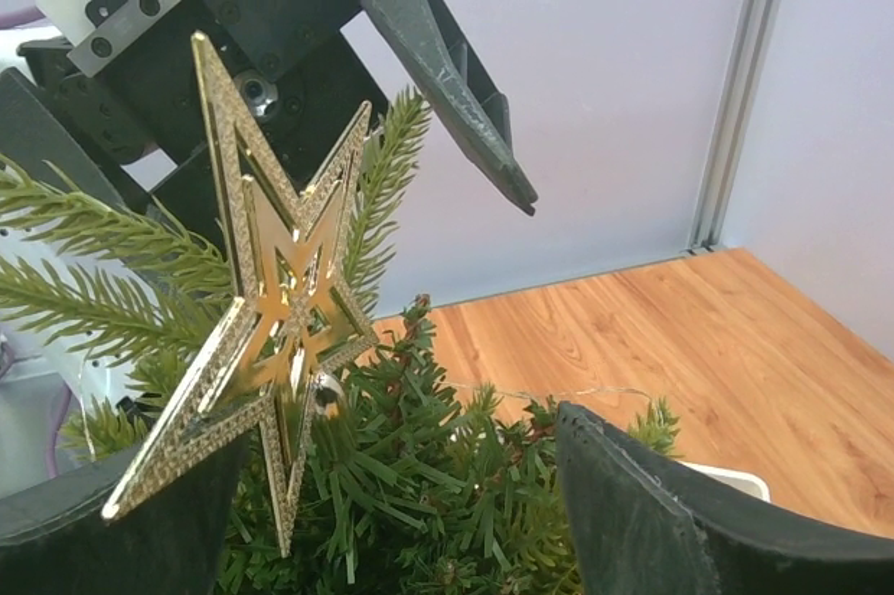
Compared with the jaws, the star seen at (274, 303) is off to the left.
